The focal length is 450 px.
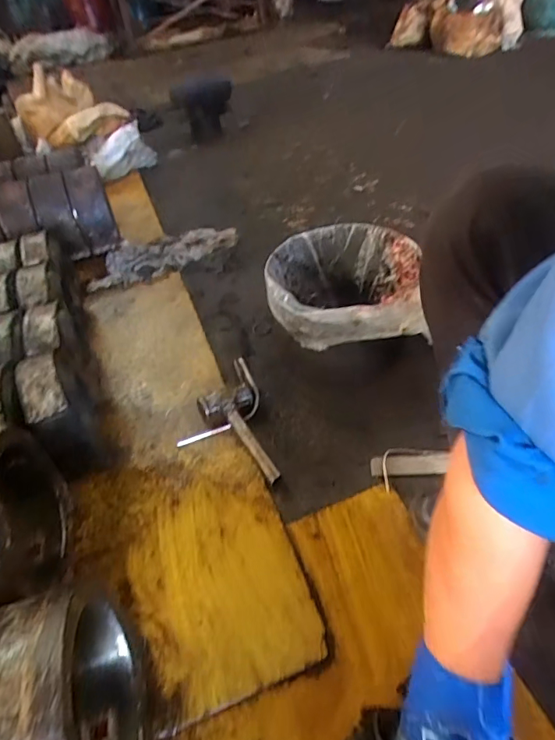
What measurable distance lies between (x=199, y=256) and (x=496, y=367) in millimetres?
1091

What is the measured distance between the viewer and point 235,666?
1.799 feet

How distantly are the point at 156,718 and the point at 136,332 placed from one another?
2.462 ft

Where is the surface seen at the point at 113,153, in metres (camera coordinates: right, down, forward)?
(-0.630, -0.833, 1.735)

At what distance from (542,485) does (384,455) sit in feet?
1.59

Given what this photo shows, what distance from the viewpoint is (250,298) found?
114.1cm

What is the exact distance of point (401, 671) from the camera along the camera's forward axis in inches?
20.82

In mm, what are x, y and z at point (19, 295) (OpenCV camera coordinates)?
(-505, -146, 884)

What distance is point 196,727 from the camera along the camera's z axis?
0.51m

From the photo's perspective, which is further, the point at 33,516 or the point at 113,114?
the point at 113,114

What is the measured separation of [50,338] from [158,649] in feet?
1.66

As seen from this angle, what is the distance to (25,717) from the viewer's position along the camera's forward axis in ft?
1.09

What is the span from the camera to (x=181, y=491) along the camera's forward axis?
28.59 inches

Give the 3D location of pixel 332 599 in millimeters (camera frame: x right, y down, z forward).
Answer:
(72, 303, 596)

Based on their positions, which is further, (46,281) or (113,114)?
(113,114)

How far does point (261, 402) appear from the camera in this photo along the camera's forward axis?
2.820 ft

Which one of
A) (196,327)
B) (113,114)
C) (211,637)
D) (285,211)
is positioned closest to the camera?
(211,637)

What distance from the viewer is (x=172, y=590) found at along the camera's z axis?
61.6 centimetres

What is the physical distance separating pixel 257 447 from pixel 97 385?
1.204ft

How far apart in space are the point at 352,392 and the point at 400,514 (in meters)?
0.27

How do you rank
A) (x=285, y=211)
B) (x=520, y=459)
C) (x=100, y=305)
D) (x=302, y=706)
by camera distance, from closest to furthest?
(x=520, y=459) → (x=302, y=706) → (x=100, y=305) → (x=285, y=211)

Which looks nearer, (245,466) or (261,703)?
(261,703)

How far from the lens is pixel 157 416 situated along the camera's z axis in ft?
2.79
